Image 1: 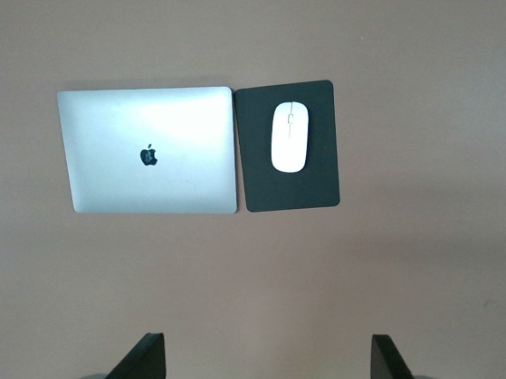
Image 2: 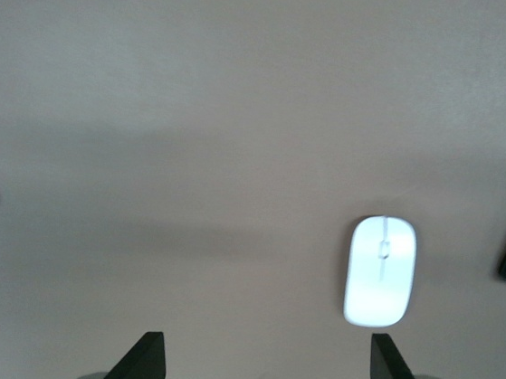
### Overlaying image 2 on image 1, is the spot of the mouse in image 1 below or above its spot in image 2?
above

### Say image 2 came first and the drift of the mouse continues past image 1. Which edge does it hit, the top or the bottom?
the top

